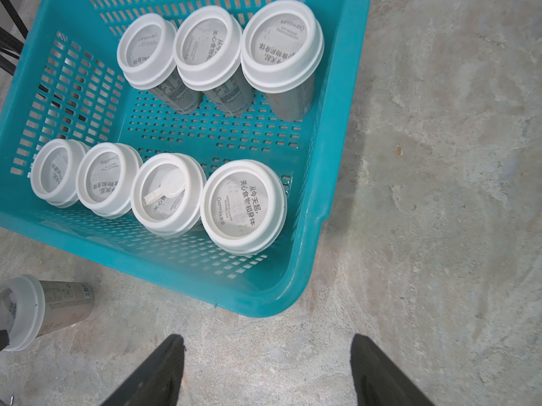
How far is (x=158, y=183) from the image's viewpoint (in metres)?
0.21

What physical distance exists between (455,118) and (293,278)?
8.64 inches

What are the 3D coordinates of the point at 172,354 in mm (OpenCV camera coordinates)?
(-34, 49, 76)

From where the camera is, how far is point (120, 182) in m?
0.21

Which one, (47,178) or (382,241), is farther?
(47,178)

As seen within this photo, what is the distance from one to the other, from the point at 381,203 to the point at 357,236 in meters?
0.04

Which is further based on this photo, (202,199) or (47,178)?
(47,178)

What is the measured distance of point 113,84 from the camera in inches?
12.97

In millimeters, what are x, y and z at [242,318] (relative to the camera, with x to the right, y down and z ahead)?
(-31, 117, 240)

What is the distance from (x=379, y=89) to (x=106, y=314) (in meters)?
0.42

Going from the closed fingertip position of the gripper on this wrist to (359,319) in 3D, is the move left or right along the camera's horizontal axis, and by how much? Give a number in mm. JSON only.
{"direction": "right", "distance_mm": 84}

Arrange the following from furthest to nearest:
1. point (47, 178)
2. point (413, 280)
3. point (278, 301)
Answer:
1. point (47, 178)
2. point (413, 280)
3. point (278, 301)

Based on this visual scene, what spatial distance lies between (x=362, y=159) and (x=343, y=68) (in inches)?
4.32

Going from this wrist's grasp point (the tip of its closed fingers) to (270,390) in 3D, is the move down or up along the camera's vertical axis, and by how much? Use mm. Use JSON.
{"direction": "down", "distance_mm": 119}

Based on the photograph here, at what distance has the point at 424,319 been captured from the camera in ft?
0.64

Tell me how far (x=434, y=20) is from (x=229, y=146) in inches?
9.97

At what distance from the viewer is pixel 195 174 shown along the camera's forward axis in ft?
0.66

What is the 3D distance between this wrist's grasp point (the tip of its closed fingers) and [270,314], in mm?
40

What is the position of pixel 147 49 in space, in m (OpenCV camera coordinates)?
(-0.133, -0.152, 0.249)

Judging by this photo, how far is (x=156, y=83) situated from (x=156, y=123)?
94 millimetres

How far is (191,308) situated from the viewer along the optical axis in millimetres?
259

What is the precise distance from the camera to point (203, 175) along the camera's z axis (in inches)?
8.09

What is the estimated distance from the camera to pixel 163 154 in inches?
8.06

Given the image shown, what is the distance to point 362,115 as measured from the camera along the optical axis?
250mm

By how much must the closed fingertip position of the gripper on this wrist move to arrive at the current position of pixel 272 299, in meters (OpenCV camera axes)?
(0.001, -0.001, 0.039)

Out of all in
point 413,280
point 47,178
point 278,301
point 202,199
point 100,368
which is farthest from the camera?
point 100,368

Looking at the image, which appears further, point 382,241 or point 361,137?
point 361,137
